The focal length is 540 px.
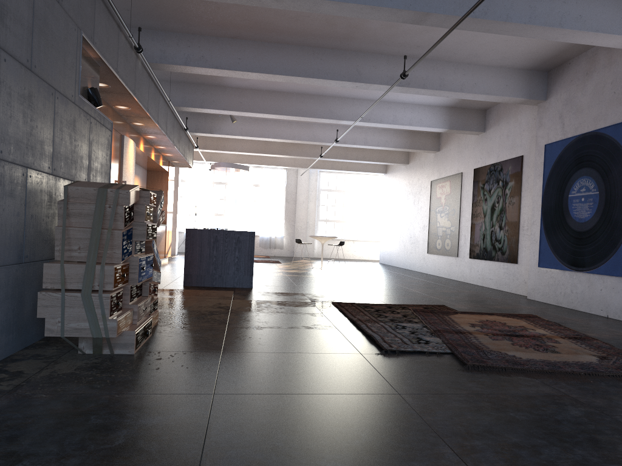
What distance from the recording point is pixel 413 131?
14909mm

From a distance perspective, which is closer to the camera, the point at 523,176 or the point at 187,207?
the point at 523,176

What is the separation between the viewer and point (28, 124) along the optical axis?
3.87 metres

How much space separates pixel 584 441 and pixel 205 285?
7.22m

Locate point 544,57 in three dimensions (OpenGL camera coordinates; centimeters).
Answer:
(337, 300, -862)

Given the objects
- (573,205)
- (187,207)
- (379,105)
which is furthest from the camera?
(187,207)

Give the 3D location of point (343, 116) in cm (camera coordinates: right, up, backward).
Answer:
(21, 278, -1166)

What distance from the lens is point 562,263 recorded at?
860 centimetres

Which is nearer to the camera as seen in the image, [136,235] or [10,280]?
[10,280]

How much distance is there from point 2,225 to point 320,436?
2.56m

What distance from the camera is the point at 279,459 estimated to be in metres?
2.23

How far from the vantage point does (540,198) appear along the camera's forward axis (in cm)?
933

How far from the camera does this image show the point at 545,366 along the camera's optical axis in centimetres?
410

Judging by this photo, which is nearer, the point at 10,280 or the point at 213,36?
the point at 10,280

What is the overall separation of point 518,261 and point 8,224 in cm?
895

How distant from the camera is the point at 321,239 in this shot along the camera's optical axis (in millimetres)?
15597

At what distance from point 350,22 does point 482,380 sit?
568 cm

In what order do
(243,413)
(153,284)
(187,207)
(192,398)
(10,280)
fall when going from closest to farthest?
(243,413)
(192,398)
(10,280)
(153,284)
(187,207)

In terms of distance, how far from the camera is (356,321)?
5854mm

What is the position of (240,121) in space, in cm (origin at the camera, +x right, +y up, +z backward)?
(-247, 326, -1416)

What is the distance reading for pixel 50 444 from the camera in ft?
7.45

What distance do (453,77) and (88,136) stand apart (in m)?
6.02

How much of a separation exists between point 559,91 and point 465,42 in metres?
2.00
